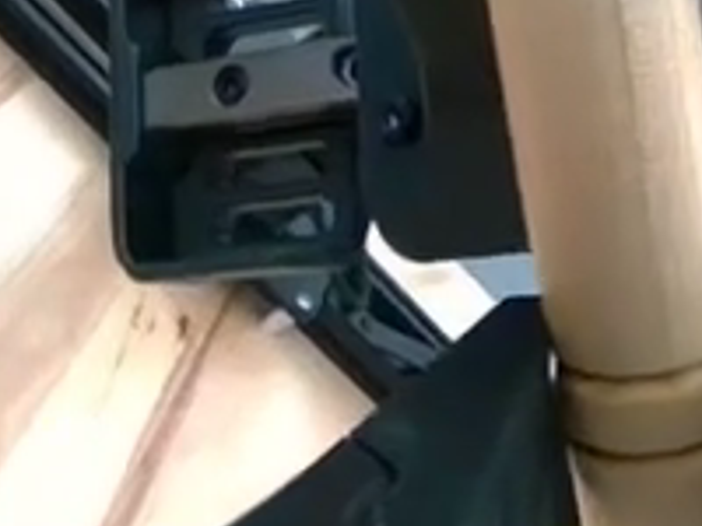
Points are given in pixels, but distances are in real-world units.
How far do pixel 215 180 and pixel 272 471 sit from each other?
0.385m

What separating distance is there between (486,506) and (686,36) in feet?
0.139

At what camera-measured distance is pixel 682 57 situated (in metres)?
0.089

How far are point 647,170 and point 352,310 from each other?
544mm

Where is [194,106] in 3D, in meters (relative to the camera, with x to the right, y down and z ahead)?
(-0.023, -0.024, 0.178)

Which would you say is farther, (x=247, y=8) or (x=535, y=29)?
(x=247, y=8)

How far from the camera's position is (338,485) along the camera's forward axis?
72 millimetres

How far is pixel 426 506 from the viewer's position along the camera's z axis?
6.8cm

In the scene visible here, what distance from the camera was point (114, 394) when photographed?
0.507 meters

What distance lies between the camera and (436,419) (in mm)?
80

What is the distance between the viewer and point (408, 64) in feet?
0.479

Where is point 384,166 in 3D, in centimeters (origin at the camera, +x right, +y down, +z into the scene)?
(0.5, -1.3, 14.7)

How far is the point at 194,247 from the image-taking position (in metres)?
0.185

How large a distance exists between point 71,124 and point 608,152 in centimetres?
51.1

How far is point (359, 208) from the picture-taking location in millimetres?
176

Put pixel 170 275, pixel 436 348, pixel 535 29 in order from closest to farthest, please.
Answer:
pixel 535 29, pixel 170 275, pixel 436 348

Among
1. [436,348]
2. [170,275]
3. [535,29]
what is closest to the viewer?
[535,29]

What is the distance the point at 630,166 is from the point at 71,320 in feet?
1.452

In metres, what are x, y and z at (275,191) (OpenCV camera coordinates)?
(-0.011, -0.012, 0.183)

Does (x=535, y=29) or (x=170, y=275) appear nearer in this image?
(x=535, y=29)

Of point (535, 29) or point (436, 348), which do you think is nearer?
point (535, 29)

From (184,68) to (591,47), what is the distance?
4.06 inches

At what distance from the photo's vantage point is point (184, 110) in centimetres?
17.9
